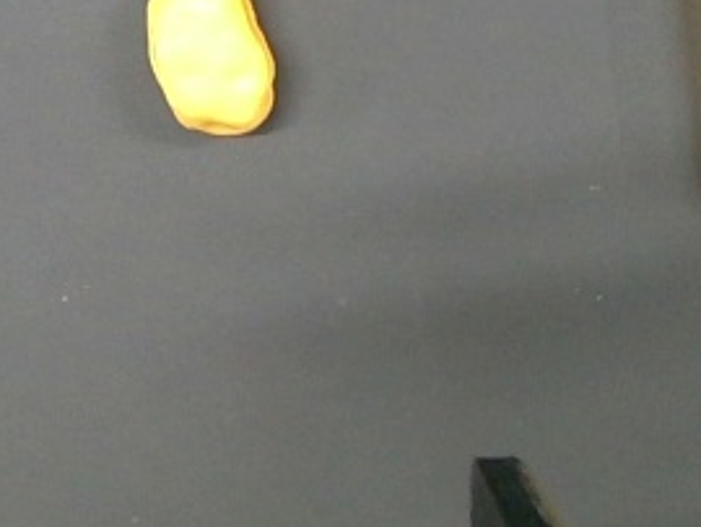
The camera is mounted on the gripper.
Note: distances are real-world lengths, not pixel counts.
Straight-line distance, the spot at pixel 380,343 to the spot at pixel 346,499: 10.0 cm.
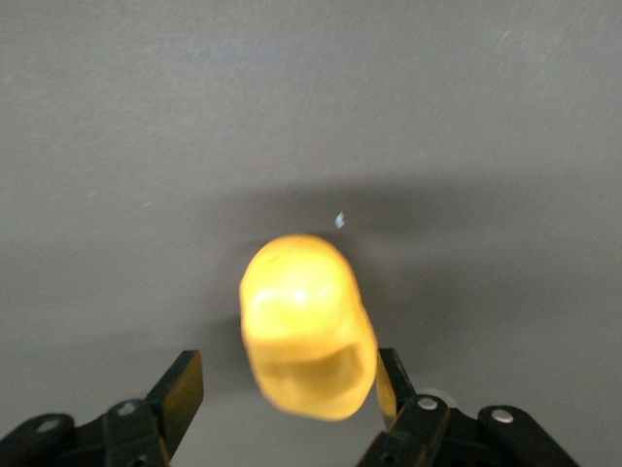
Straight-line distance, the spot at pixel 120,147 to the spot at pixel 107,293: 7.8 cm.
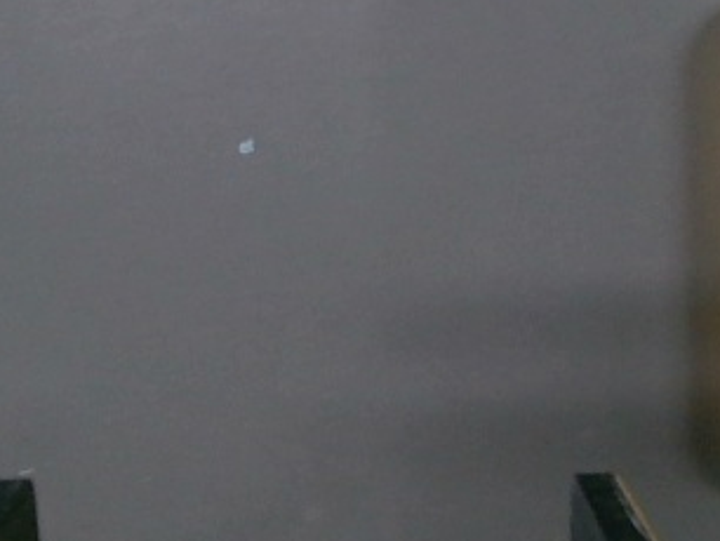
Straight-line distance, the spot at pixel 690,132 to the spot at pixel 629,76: 4.4 cm.
